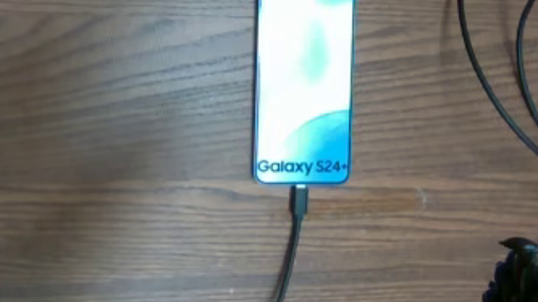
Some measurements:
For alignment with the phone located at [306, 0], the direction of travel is right.
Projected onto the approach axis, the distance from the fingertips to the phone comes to 0.315 meters.
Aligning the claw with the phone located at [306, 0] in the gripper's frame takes 0.073 meters right and 0.036 meters down.
